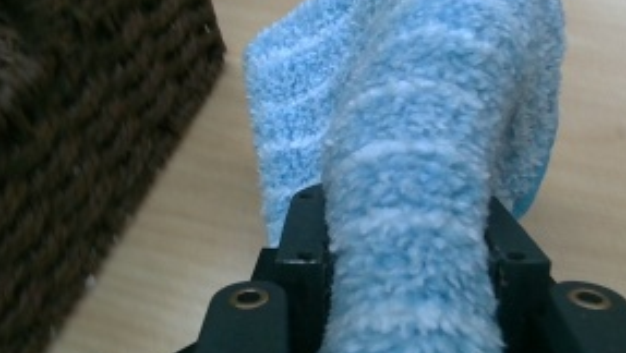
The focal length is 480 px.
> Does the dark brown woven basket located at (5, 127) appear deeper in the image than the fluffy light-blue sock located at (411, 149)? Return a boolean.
True
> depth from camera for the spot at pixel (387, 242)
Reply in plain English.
The range from the camera to the spot at pixel (387, 242) is 0.075m.
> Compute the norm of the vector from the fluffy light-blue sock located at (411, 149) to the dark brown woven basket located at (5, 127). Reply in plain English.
Measured point to point, the fluffy light-blue sock located at (411, 149) and the dark brown woven basket located at (5, 127) are 0.112m apart.
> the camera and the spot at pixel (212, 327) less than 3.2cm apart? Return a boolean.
False
